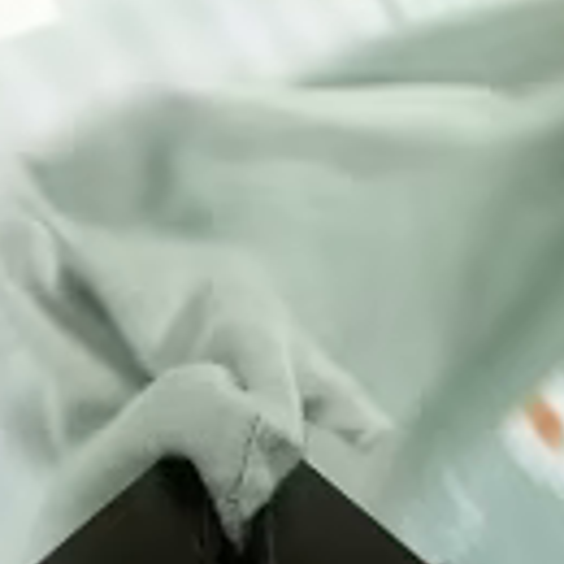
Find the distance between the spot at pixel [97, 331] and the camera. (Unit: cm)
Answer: 64.1 cm
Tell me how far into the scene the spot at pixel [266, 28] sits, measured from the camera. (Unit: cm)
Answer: 85.8 cm
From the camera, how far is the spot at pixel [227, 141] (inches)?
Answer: 29.6 in
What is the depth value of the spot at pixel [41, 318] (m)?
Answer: 0.619 m
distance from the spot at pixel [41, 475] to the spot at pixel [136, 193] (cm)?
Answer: 21.0 cm
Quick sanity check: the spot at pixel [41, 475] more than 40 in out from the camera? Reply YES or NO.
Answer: NO
